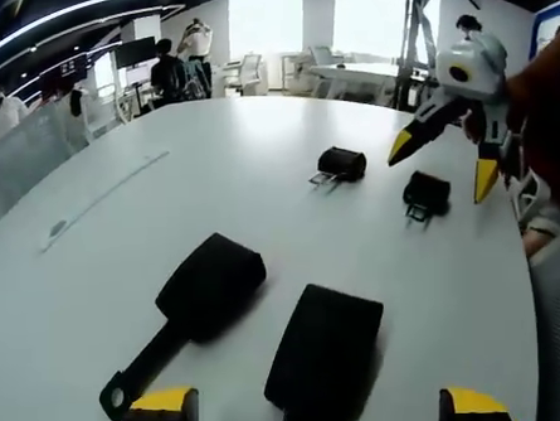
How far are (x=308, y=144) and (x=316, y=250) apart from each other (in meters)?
0.227

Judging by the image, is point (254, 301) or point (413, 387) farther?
point (254, 301)

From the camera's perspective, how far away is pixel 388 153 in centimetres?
35.9

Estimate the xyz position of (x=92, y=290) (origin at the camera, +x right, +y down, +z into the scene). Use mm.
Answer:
(-181, 63, 199)

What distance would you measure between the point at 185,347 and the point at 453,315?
0.186 meters

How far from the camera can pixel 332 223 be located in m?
0.237

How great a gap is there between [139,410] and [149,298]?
12.9cm

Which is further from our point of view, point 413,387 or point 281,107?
point 281,107

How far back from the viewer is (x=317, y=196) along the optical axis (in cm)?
27.5

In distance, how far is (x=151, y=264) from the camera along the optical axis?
8.59 inches

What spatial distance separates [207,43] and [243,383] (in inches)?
172.52

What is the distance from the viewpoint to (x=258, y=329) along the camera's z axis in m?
0.158

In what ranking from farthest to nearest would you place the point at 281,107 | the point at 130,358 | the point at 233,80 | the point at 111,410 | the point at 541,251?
the point at 233,80 > the point at 281,107 > the point at 541,251 > the point at 130,358 > the point at 111,410

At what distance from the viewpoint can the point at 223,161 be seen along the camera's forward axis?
371 millimetres

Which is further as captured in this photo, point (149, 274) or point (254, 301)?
point (149, 274)

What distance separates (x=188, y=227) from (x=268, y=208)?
0.082m

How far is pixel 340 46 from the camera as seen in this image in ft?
12.343

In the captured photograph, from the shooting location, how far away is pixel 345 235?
223 millimetres

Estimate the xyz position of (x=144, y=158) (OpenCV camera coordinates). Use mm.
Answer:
(-252, -106, 445)

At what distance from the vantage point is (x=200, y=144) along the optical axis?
1.465 feet

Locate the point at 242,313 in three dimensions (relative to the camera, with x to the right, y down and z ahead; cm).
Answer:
(-2.7, 6.8, 16.9)

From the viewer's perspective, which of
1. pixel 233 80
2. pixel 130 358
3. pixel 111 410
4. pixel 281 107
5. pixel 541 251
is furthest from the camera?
pixel 233 80

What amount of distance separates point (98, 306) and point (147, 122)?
2.211ft
